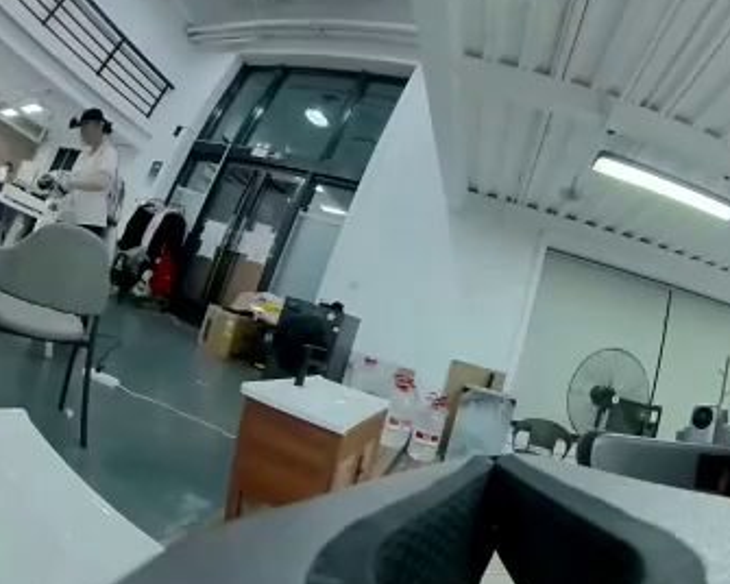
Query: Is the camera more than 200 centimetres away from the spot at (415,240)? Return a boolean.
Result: true
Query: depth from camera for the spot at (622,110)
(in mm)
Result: 1492 millimetres from the camera.
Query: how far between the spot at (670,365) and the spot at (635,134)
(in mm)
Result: Just about 2942 millimetres.
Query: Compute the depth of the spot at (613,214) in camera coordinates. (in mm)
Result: 2690 millimetres.
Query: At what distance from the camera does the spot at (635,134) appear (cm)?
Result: Its depth is about 150.9 centimetres.
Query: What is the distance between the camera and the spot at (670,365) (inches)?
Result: That's 105.9 inches.
